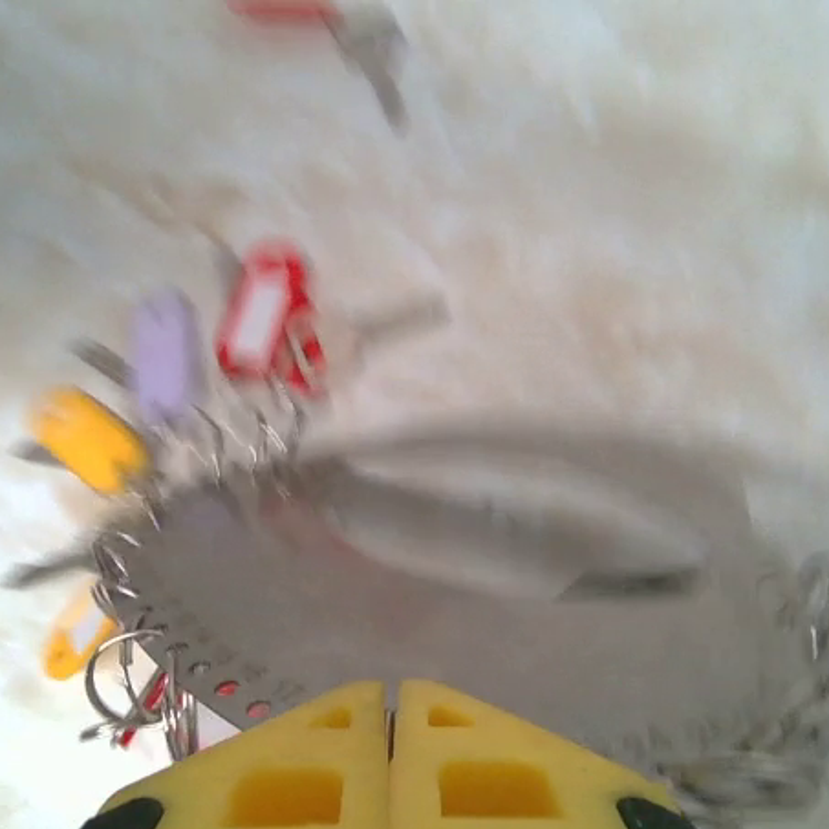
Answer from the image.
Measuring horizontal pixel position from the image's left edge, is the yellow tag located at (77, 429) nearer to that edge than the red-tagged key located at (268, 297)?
yes
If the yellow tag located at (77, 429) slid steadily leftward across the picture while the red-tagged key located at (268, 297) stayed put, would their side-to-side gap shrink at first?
no
